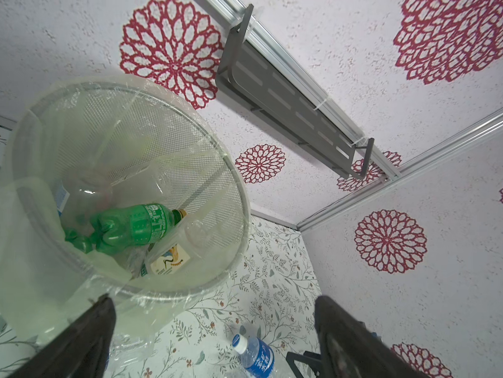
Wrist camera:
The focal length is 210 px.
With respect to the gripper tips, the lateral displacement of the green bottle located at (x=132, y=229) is 127 mm left.
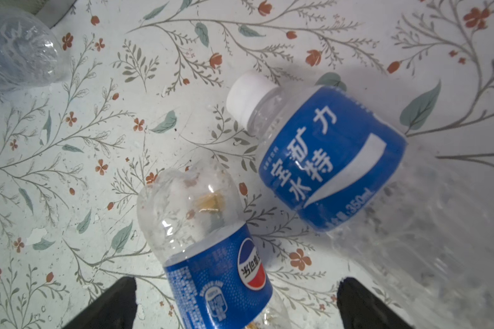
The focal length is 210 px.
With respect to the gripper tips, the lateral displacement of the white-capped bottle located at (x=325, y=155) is 37 mm right.
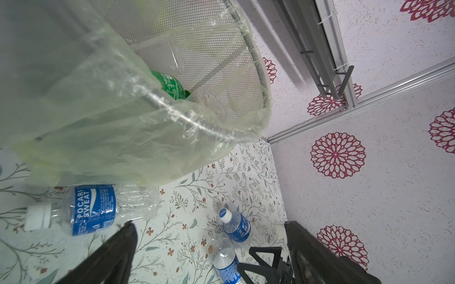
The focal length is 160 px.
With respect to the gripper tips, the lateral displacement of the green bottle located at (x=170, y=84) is 69 mm left.
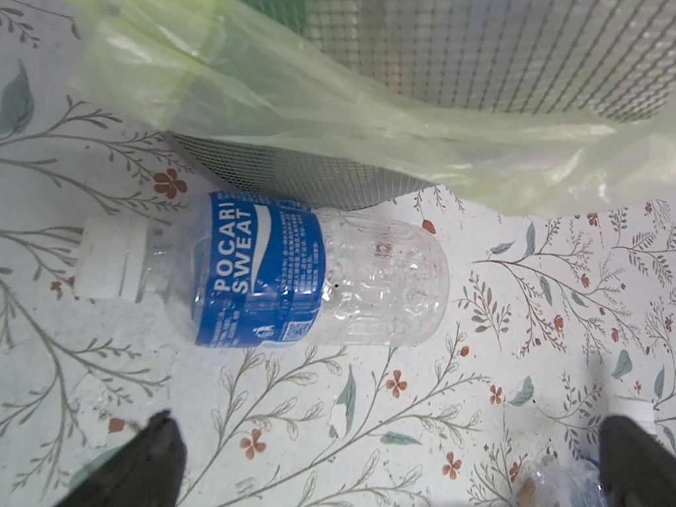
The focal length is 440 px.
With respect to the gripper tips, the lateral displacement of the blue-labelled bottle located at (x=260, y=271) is 55 mm left.
